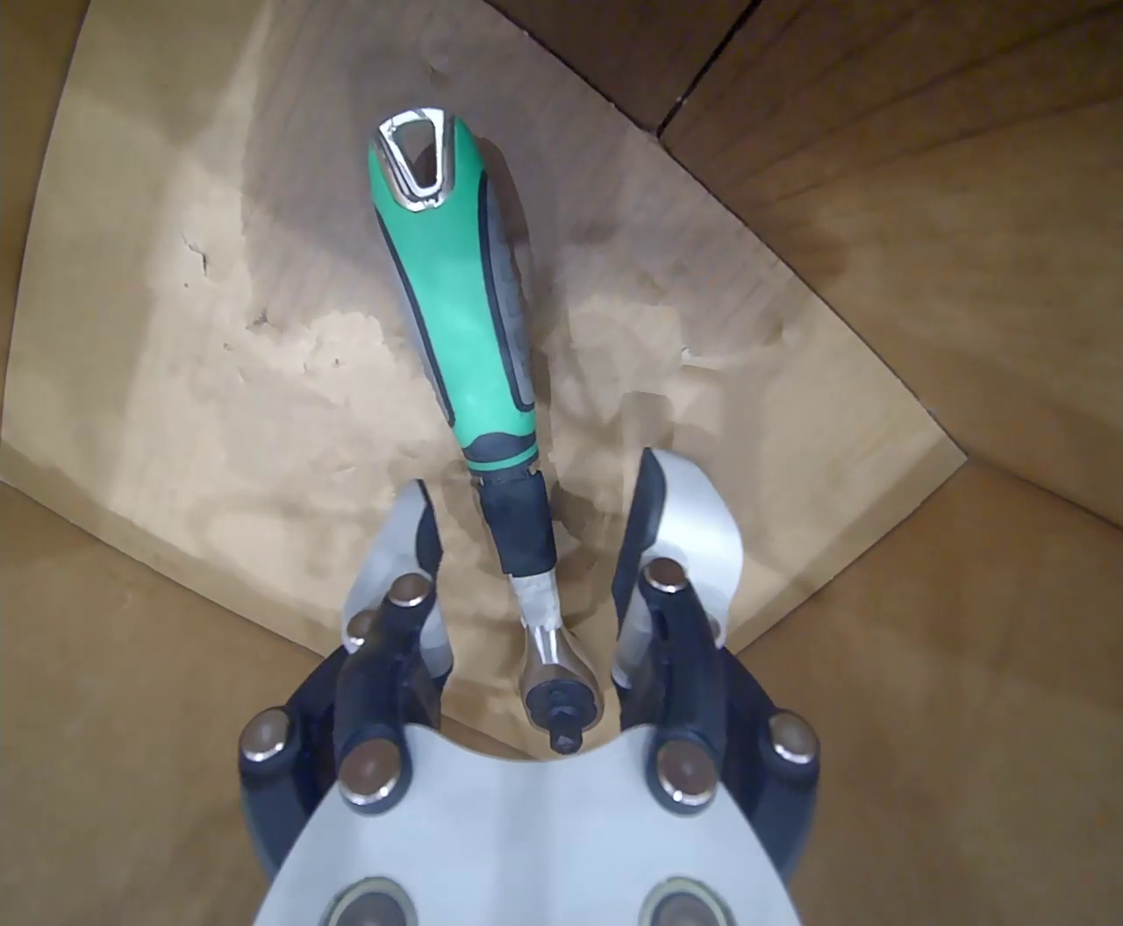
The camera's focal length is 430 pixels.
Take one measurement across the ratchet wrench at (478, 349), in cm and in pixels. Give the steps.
Real size ~ 18.6 cm
Edges: (407, 110), (592, 726)
Apparent size = sqrt((592 - 407)**2 + (726 - 110)**2) = 643 px
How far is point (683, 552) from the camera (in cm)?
9.1
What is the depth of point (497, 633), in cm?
17.8
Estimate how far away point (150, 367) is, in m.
0.133
